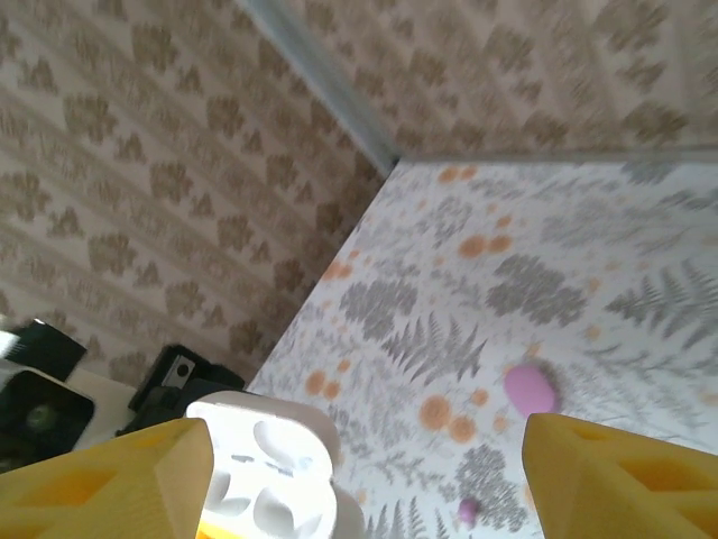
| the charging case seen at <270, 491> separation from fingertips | 6.0 cm. |
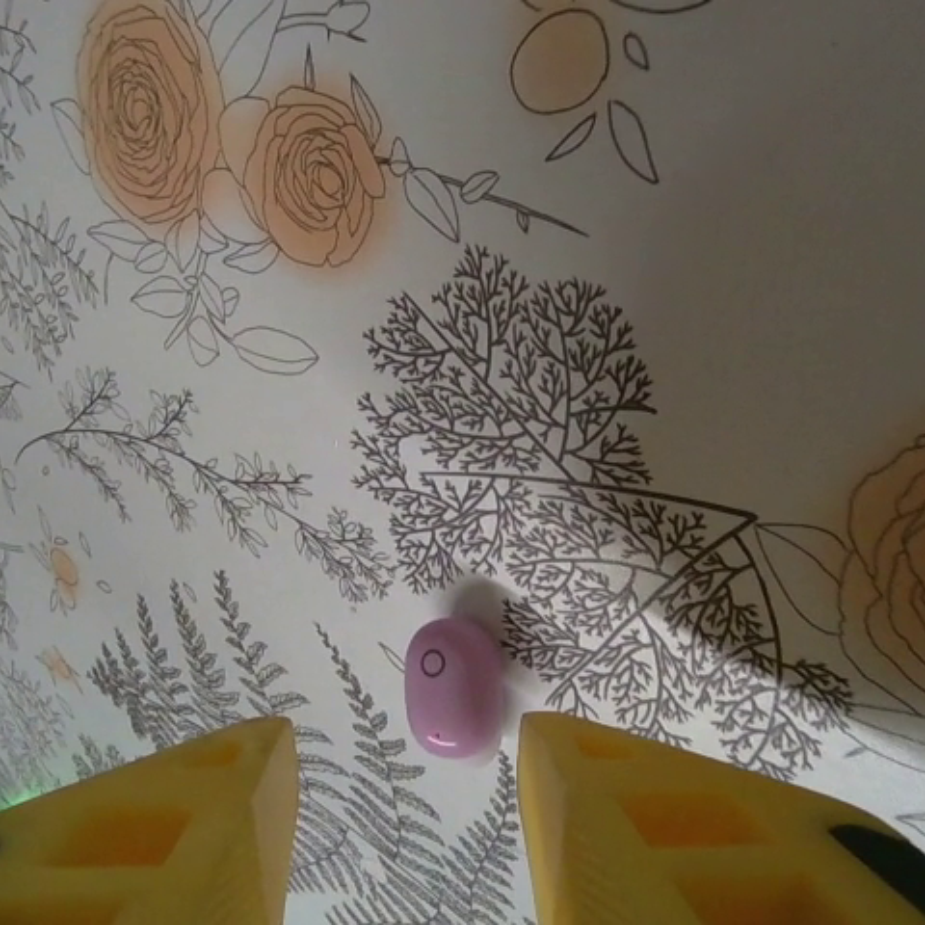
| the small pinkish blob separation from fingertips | 2.5 cm. |
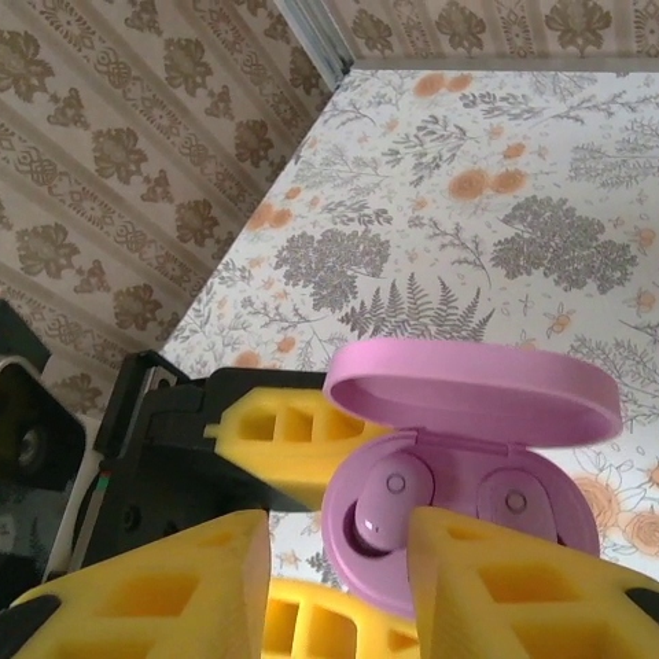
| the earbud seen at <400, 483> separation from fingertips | 2.7 cm. |
